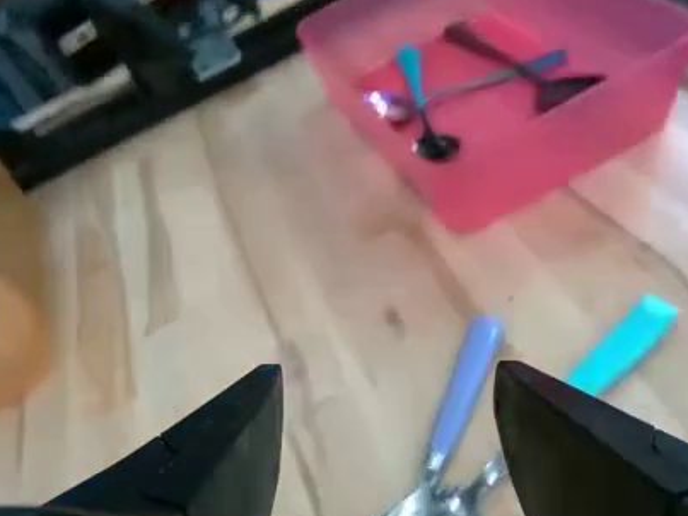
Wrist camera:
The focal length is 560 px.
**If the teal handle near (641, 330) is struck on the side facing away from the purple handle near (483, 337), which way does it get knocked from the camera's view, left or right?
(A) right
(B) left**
B

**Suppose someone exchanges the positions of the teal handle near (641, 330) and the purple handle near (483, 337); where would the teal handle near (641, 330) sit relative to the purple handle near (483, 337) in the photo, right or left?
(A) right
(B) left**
B

